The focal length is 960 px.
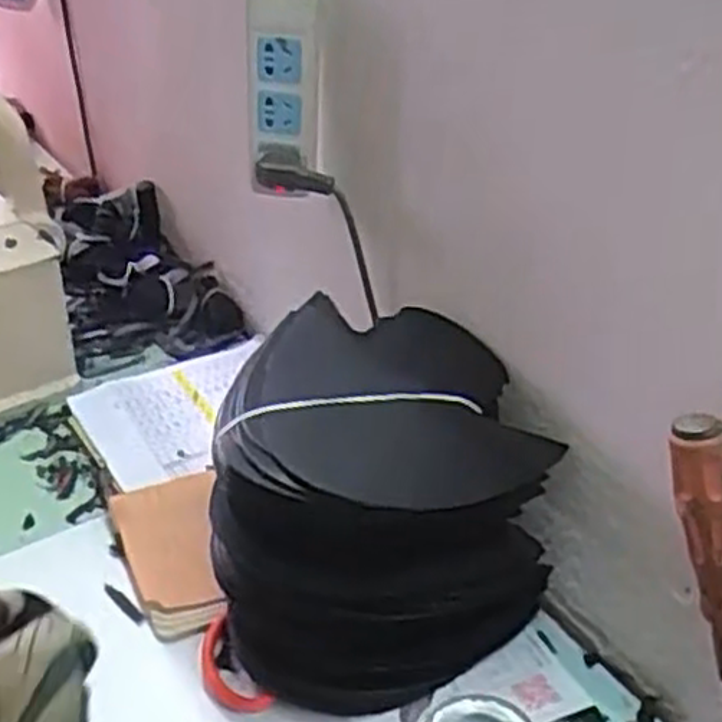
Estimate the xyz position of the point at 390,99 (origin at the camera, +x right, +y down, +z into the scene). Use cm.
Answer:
(2.1, -19.0, 69.5)

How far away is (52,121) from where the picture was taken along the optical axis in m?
1.341

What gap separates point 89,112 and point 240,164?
0.724 feet

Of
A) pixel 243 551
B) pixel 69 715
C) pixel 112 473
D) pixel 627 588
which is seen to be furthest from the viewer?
pixel 112 473

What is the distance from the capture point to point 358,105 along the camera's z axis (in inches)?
28.03

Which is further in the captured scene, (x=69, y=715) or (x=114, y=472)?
(x=114, y=472)

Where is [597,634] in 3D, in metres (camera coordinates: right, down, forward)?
(0.162, 0.188, 0.680)

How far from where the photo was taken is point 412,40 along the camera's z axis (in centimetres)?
63.3

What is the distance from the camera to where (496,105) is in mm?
676

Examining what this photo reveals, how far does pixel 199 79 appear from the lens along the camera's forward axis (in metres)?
1.069

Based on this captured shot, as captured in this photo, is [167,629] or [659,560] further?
[167,629]

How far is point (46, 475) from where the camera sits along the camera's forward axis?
810mm

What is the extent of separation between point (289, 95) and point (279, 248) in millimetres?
603

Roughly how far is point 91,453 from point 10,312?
146 millimetres

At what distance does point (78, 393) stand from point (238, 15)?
394 millimetres

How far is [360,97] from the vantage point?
2.307 feet

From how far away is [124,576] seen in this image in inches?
27.83

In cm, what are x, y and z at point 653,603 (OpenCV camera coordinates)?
(18.3, 15.1, 62.0)

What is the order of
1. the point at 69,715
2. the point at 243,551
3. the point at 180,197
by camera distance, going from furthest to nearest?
1. the point at 180,197
2. the point at 243,551
3. the point at 69,715

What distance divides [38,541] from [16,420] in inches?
6.18

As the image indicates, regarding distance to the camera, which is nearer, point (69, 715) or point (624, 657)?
point (69, 715)

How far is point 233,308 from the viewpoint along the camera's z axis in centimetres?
99.5

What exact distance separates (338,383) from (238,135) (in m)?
0.610
